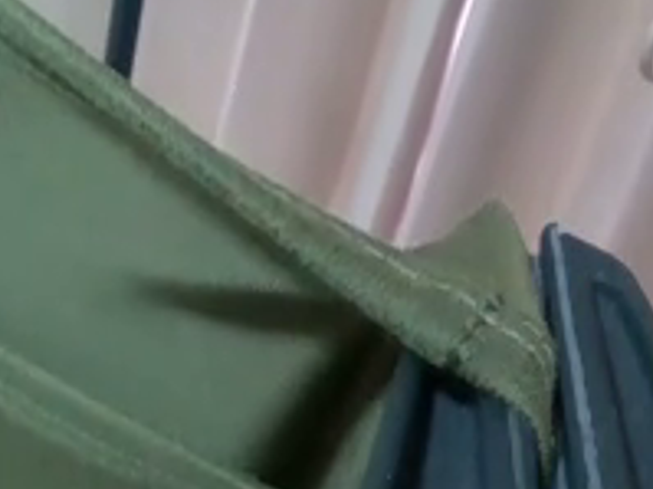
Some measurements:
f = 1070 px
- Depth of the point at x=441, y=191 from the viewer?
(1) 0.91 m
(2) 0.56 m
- 1
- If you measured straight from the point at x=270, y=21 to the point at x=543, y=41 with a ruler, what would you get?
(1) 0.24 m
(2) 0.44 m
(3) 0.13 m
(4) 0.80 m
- 1
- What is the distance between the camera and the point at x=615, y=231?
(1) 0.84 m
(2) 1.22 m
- 1
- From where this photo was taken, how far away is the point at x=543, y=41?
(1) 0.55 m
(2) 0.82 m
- 2
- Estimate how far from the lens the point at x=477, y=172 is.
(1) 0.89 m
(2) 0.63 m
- 1
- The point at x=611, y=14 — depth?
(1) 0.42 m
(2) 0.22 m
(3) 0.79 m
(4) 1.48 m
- 3
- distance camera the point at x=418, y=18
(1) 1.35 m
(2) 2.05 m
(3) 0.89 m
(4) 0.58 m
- 3
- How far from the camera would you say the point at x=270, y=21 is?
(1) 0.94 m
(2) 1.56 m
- 1
